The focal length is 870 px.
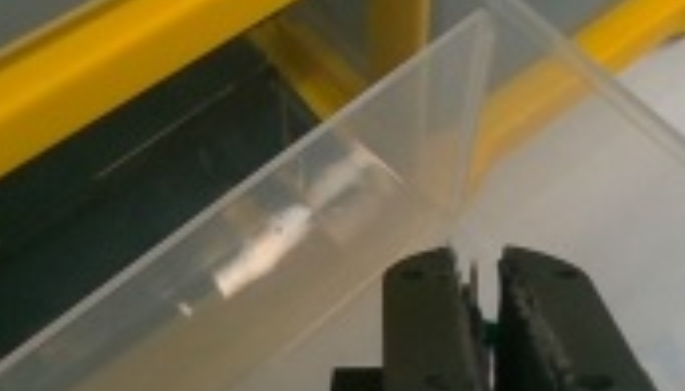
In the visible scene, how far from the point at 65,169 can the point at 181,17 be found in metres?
0.109

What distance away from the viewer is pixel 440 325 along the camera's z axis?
91mm

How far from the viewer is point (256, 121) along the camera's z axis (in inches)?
9.41

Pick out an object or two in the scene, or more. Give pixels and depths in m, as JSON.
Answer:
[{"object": "drawer", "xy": [635, 225], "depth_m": 0.243}]

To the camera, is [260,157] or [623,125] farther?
[260,157]

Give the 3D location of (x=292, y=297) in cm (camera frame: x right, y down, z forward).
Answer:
(-1.1, 2.3, 19.5)

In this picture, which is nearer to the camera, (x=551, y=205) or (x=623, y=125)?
(x=623, y=125)

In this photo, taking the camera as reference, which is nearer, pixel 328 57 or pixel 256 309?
pixel 256 309

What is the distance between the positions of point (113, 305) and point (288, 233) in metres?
0.040

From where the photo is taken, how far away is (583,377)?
0.078 metres

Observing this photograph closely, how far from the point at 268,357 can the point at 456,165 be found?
0.069m

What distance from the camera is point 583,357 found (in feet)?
0.268

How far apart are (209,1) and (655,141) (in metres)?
0.071

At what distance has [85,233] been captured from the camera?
0.228 meters

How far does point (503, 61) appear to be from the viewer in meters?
0.155

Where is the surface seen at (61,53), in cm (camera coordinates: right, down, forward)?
(-3.9, -1.9, 12.5)

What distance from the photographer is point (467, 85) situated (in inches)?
6.54

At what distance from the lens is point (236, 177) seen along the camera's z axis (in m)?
0.234
